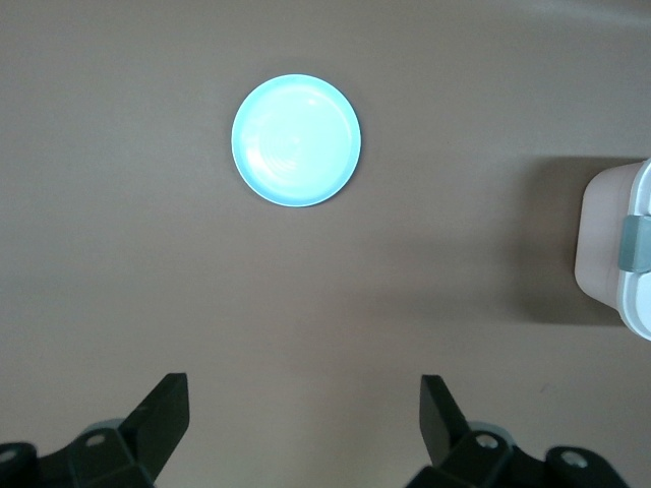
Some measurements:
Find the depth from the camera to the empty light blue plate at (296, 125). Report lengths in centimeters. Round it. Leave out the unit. 57
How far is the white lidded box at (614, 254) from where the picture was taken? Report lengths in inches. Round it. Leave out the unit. 19
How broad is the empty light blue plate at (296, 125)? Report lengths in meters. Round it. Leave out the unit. 0.19
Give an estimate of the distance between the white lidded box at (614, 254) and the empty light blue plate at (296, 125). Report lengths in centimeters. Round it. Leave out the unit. 45
